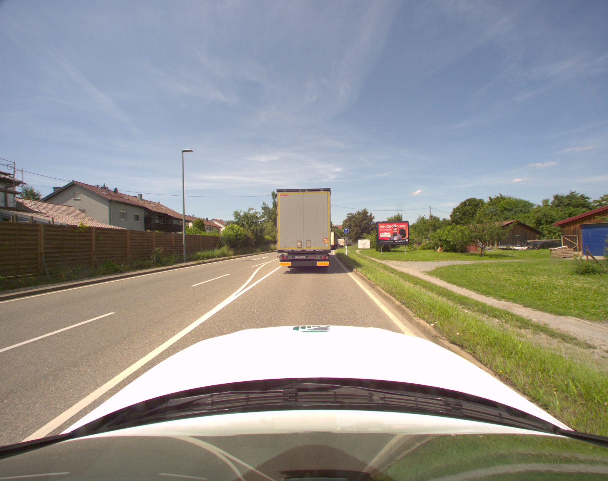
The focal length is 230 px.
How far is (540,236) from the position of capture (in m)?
36.8

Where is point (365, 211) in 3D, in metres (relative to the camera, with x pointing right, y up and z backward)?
(12.73, 5.93, -50.29)

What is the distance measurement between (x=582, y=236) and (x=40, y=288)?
41.1 metres

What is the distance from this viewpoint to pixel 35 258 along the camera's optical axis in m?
8.03

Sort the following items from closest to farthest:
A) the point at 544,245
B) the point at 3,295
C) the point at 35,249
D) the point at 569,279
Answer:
the point at 3,295
the point at 35,249
the point at 569,279
the point at 544,245

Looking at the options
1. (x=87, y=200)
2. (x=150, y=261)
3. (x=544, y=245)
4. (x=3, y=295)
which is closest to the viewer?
(x=3, y=295)

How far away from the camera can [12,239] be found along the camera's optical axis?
7.40 meters

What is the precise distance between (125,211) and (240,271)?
33.1 meters

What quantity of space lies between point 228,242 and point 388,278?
19.6 metres

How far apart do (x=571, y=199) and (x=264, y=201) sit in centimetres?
6709

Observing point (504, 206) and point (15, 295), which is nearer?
point (15, 295)

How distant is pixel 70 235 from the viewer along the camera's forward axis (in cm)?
921

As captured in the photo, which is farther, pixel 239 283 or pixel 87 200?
pixel 87 200

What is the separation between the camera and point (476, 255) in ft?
78.0

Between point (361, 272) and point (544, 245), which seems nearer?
point (361, 272)

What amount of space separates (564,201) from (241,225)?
216ft

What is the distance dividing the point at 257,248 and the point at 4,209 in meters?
22.5

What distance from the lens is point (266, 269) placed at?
12.8 m

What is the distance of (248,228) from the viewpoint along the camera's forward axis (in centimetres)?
3155

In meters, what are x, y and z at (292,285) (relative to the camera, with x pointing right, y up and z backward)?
(-0.54, -1.59, -7.88)

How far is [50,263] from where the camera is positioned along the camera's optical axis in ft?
27.7

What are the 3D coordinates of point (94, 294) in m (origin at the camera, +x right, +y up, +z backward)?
(-6.44, -1.65, -6.86)

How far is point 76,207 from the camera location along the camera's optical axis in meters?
31.0
